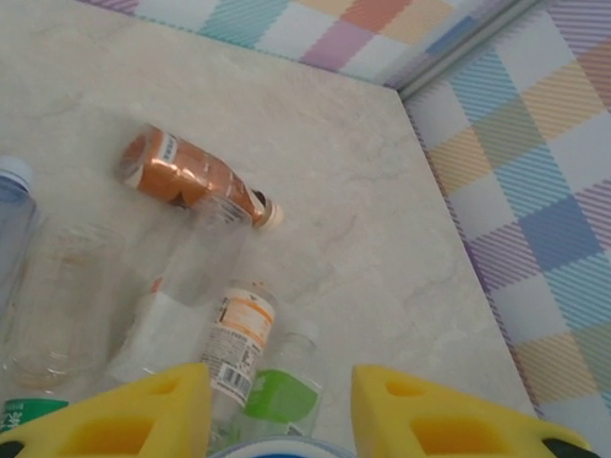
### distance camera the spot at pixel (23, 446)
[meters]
0.061 meters

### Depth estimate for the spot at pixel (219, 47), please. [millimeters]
584 millimeters

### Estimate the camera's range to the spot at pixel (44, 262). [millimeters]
333 millimeters

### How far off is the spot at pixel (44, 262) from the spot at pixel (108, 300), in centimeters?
6.2 centimeters

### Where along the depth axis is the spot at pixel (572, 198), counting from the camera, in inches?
27.8 inches

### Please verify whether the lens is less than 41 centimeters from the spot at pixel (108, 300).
yes

